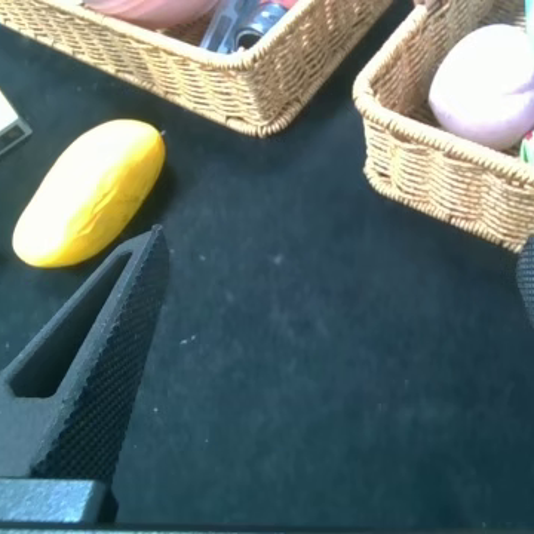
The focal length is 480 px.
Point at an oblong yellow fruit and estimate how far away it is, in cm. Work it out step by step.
Position in the image: (91, 193)
Endpoints: (42, 267), (140, 120)
Size in pixels = sqrt((140 - 42)**2 + (267 - 120)**2) = 177 px
Physical size ~ 11.6 cm
Depth = focal length * physical size / size in pixels = 480 * 11.6 / 177 = 31.5 cm
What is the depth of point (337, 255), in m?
0.288
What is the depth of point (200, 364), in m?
0.274
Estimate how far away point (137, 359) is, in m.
0.102
